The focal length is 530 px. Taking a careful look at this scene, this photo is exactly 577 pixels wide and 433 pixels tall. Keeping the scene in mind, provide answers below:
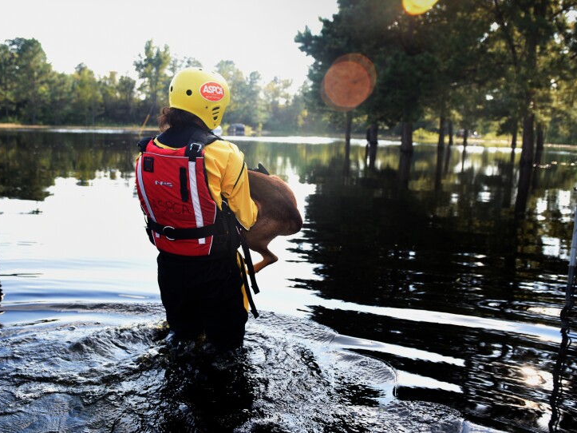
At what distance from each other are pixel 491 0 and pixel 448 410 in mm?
30428

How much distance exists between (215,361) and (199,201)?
1.25 m

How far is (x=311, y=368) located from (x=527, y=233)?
25.3 feet

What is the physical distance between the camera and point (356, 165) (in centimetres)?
2629

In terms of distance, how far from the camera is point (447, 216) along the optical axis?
1183 centimetres

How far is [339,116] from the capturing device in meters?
59.9

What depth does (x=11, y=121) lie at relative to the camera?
7900 cm

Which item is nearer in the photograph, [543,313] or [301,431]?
[301,431]

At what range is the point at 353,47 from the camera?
3343cm

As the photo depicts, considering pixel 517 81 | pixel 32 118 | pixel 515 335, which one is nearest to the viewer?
pixel 515 335

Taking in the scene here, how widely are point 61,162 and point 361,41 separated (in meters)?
19.4

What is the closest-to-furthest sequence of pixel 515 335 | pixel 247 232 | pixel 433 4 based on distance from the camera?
pixel 247 232 → pixel 515 335 → pixel 433 4

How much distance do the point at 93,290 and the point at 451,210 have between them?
364 inches

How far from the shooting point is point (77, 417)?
3132 mm

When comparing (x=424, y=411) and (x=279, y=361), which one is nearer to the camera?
(x=424, y=411)

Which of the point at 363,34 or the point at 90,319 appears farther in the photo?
the point at 363,34

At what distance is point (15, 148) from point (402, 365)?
30230 millimetres

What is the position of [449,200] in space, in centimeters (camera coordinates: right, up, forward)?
(454, 46, 1468)

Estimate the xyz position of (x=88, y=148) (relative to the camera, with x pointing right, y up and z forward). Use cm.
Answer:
(-1221, 413, 3255)

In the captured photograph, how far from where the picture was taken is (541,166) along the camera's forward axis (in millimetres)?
30821

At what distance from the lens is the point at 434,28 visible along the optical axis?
100ft

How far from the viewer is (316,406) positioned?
3360 millimetres

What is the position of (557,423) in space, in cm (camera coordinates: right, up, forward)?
(170, -131, 328)
